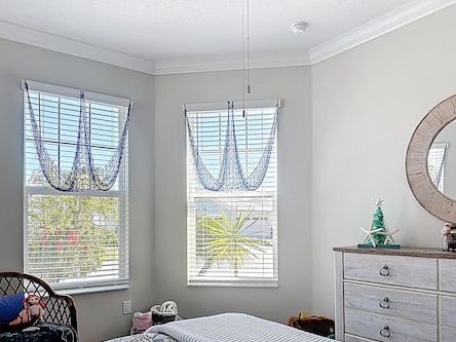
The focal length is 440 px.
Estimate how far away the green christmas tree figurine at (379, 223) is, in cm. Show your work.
Opposite edges: (378, 199), (378, 247)
Physical size: about 33.9 cm
Size in the image = 247 - 199 = 48 px
Distance = focal length * physical size / size in the image = 440 * 33.9 / 48 = 310.8 cm
